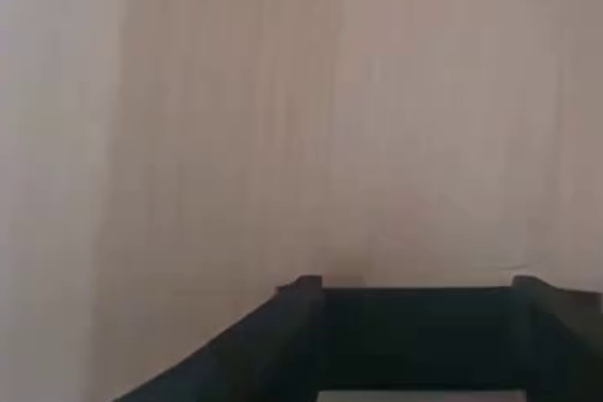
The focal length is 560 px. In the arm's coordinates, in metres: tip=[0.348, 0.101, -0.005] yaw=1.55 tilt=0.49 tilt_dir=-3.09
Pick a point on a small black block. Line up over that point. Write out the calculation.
Small black block: at (418, 341)
Where the gripper would land: (414, 319)
Error right in the image ≈ 0.001 m
Error up in the image ≈ -0.004 m
Image right, in the arm's axes = (cos(yaw), sin(yaw)) = (cos(1.55), sin(1.55)) = (0.021, 1.000)
Image up, in the arm's axes = (-sin(yaw), cos(yaw)) = (-1.000, 0.021)
Move = error right × image right + error up × image up = 0.001 × (0.021, 1.000) + (-0.004) × (-1.000, 0.021) = (0.004, 0.001) m
New position = tip + move = (0.348, 0.101) + (0.004, 0.001) = (0.352, 0.102) m
Length of the move = √(0.004² + 0.001²) = 0.004 m
Already lined up (within 0.02 m)? 0.004 < 0.02, so yes
